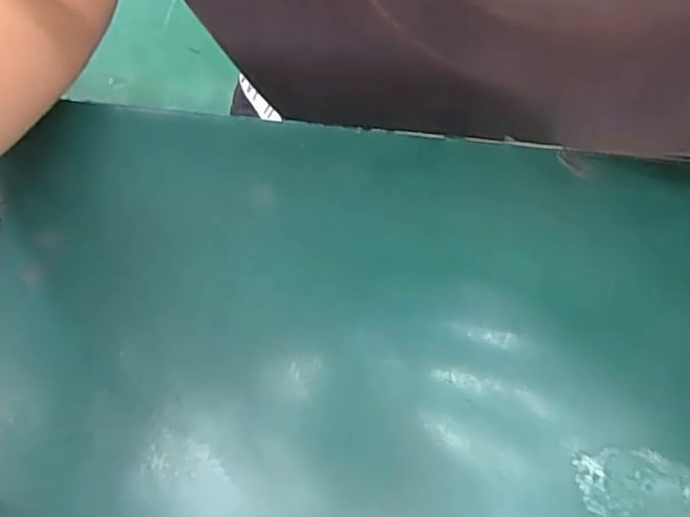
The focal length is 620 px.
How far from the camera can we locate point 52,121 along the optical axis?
1.053ft

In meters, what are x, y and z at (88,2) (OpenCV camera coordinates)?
(-0.135, -0.136, 0.323)

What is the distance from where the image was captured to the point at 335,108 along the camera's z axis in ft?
1.278

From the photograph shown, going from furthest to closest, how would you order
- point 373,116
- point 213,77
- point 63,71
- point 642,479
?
point 213,77 → point 373,116 → point 63,71 → point 642,479

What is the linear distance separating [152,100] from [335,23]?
90.8 centimetres

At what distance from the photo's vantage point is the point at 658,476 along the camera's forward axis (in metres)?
0.257

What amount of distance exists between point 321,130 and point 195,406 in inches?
5.76

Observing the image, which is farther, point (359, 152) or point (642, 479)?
point (359, 152)

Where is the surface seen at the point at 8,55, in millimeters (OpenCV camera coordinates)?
(-153, -93, 281)

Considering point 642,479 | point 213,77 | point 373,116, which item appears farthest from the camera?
point 213,77

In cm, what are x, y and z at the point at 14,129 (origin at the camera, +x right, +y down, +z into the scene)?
(-15.3, -6.0, 28.7)

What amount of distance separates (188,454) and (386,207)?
0.147 meters

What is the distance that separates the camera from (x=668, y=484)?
256 mm

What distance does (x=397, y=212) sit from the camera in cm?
31.6

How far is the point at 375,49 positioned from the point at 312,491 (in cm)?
22.3

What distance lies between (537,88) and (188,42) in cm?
101.9

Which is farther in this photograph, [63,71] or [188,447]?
[63,71]

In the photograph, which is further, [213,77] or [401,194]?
[213,77]

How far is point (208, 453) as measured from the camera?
275 mm

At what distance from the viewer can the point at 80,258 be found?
309mm

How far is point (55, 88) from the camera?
312mm

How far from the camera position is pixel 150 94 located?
3.712ft
